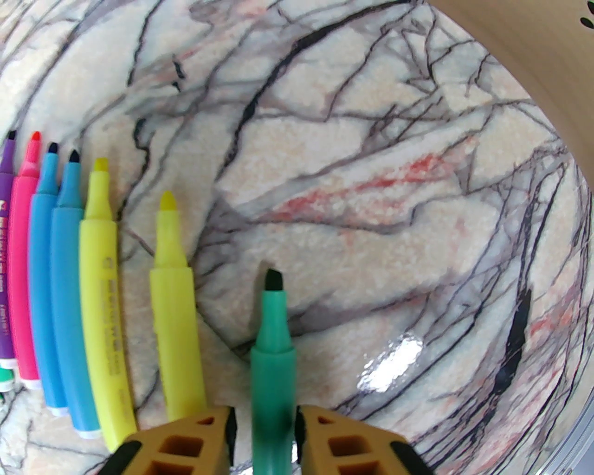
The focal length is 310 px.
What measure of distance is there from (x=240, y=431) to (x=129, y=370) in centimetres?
5.0

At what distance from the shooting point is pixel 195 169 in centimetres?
11.2

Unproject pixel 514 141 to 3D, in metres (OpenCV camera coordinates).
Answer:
(0.118, -0.047, 0.104)

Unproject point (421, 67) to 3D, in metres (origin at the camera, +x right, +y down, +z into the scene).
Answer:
(0.069, -0.078, 0.110)

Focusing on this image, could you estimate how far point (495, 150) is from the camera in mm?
105

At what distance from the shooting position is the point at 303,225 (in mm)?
108

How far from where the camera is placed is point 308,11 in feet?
0.379

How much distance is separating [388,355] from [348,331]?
0.061 ft

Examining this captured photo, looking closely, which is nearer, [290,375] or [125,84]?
[290,375]

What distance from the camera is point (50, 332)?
0.320 ft

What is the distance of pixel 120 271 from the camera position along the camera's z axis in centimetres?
11.1

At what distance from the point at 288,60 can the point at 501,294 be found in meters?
0.133

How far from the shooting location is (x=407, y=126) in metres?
0.108

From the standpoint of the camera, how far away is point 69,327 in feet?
0.317

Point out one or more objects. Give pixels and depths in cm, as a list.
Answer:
- green pen [272, 367]: 9.2 cm

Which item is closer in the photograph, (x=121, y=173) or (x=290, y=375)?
(x=290, y=375)

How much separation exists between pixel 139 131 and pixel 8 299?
10.1cm

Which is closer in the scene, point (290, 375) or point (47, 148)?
point (290, 375)
